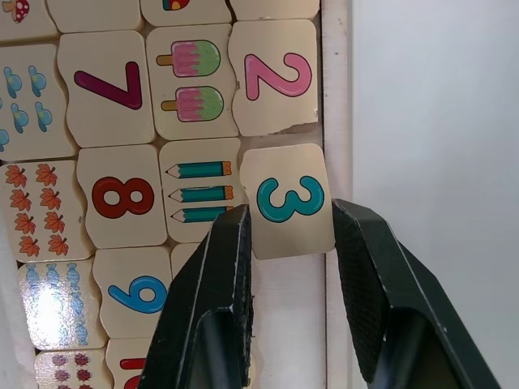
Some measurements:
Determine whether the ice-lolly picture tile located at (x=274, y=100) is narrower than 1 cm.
no
